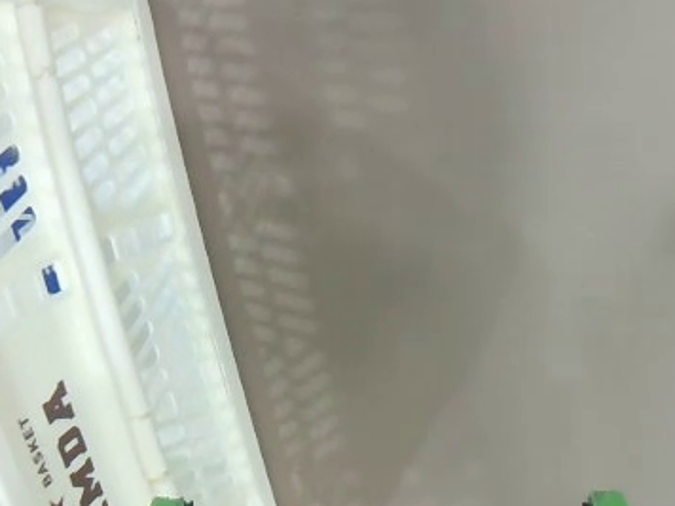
[request] Looking at this photo, what's the depth of point (218, 482)? Use cm. Leave out the unit.
[reply] 30.4
[request] the depth at point (131, 18)? Use cm. Leave out the unit.
[reply] 28.5
[request] Point (507, 154) closer than 60 centimetres to the lens?
[reply] yep
[request] Is the distance from the camera to point (558, 27) smaller than the distance from the camera to point (294, 470)?
[reply] yep
[request] Say whether point (630, 46) is located less than 40 centimetres from the camera that shot this.
[reply] yep
[request] In this picture, how far from the camera is point (302, 461)? Use cm. Leave out the unit.
[reply] 33.8
